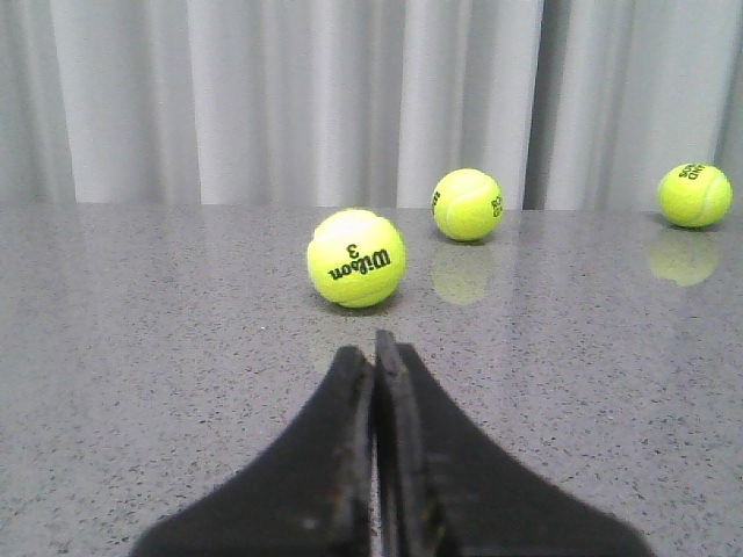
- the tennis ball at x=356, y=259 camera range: 36.6 cm.
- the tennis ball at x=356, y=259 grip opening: 6.6 cm.
